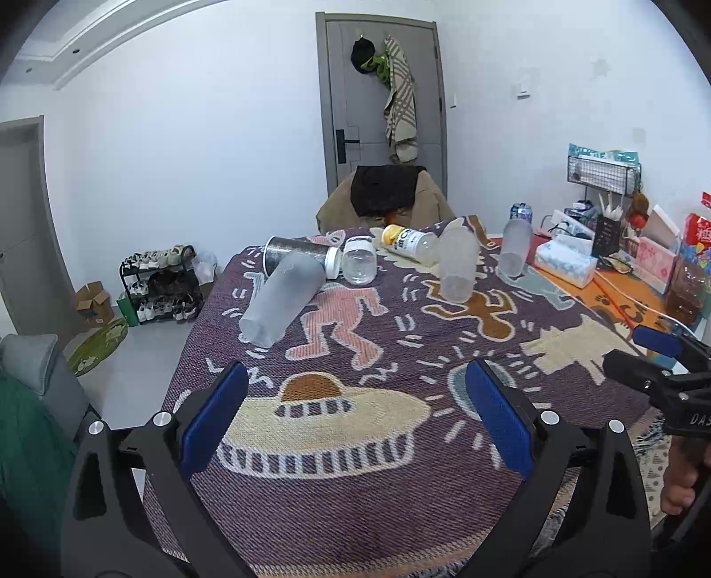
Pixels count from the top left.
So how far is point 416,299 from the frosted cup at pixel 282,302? 0.213 meters.
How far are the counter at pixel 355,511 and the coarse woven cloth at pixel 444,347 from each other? 0.232 meters.
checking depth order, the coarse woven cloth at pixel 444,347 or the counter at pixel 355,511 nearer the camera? The counter.
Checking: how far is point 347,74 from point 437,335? 1.818 meters.
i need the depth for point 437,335 0.356 meters.
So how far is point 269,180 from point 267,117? 0.437 meters.
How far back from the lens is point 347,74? 1.423 meters.
